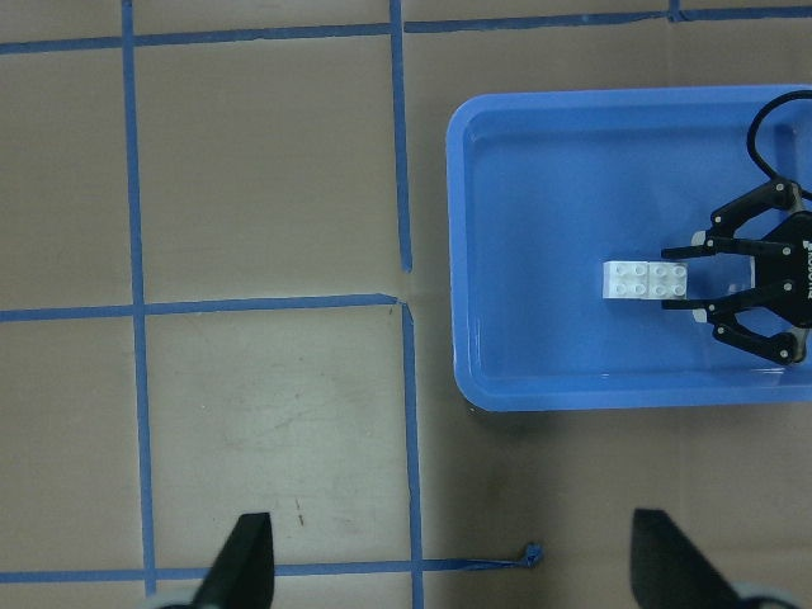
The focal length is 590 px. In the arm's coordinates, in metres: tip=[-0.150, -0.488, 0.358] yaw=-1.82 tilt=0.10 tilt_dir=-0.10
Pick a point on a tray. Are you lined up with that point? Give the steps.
Tray: pixel (574, 180)
Spot straight below the gripper: (430, 368)
Offset right in the picture ≈ 0.129 m
Offset up in the picture ≈ 0.165 m
Picture right, in the arm's axes = (cos(yaw), sin(yaw)) = (cos(-1.82), sin(-1.82)) = (-0.247, -0.969)
Picture up, in the arm's axes = (-sin(yaw), cos(yaw)) = (0.969, -0.247)
Move = offset right * picture right + offset up * picture up = 0.129 * (-0.247, -0.969) + 0.165 * (0.969, -0.247) = (0.128, -0.166) m
Goal = tip + move = (-0.150, -0.488) + (0.128, -0.166) = (-0.022, -0.654) m
Distance to move = sqrt(0.128^2 + (-0.166)^2) = 0.210 m
Lined up (within 0.02 m)? 0.210 >= 0.02, so no
